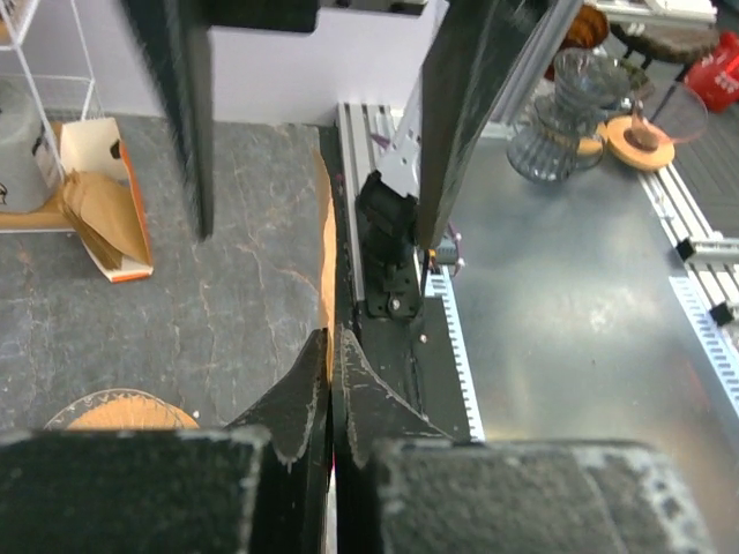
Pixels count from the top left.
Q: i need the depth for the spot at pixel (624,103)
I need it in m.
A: 0.741 metres
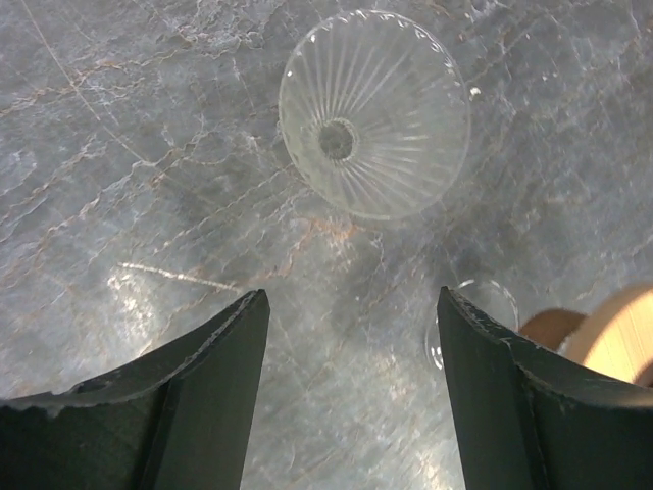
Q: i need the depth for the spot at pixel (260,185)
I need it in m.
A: 0.270 metres
